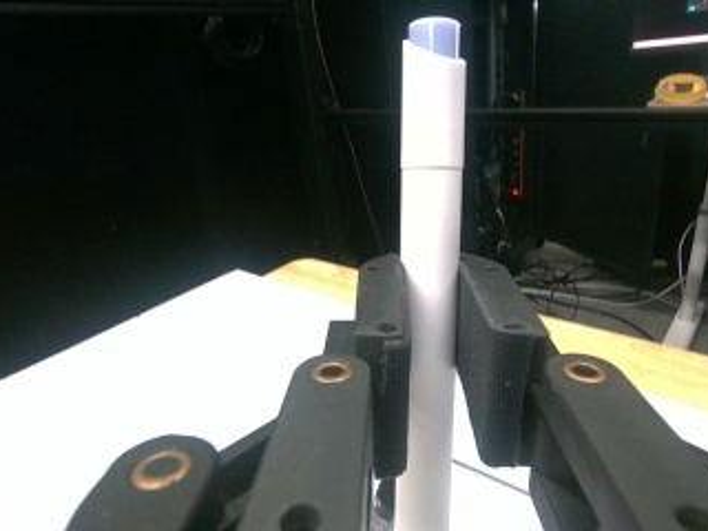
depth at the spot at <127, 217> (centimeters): 102.8
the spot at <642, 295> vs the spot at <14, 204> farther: spot at <642, 295>
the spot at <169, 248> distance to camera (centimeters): 111.3
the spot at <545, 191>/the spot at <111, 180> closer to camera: spot at <111, 180>
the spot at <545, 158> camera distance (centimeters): 178.2
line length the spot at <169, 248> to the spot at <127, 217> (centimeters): 11.9
